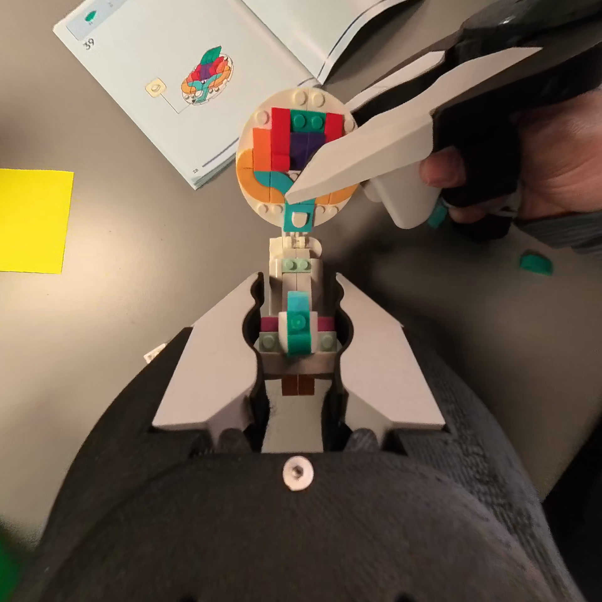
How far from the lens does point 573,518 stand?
16.7 centimetres

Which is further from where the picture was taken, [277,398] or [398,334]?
[277,398]

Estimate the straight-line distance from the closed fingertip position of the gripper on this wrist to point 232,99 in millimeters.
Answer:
152

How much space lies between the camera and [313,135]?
0.113 metres

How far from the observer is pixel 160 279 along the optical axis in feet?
0.603

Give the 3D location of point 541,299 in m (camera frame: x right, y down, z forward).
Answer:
(0.177, -0.001, 0.185)

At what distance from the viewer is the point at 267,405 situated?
0.565ft

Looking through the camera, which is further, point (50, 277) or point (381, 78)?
point (50, 277)

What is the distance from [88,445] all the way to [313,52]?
264 millimetres

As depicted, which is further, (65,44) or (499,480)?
(65,44)

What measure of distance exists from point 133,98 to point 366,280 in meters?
0.225

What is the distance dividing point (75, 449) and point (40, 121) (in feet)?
0.796

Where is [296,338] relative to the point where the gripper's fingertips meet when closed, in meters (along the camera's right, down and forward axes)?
(-0.002, 0.030, -0.054)

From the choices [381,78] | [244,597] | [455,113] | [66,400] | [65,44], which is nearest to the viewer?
[244,597]

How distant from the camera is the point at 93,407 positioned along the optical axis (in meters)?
0.175

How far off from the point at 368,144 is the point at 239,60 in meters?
0.167

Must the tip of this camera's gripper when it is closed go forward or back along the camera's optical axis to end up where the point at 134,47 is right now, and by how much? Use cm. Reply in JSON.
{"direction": "forward", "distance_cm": 4.3}

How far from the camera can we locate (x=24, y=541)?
0.167m

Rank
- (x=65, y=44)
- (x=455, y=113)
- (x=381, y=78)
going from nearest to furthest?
(x=455, y=113)
(x=381, y=78)
(x=65, y=44)

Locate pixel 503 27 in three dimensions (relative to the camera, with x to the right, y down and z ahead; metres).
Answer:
(0.084, -0.113, 0.104)

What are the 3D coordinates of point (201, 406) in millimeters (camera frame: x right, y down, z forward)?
(-26, 28, 67)

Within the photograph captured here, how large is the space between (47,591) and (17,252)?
9.26 inches

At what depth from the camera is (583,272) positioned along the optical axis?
0.187 meters

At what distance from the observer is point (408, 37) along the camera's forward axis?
20.1cm

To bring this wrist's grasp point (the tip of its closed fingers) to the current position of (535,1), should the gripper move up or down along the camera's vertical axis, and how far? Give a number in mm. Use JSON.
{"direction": "up", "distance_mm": 109}

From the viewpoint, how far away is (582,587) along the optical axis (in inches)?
6.01

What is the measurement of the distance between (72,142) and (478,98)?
0.856ft
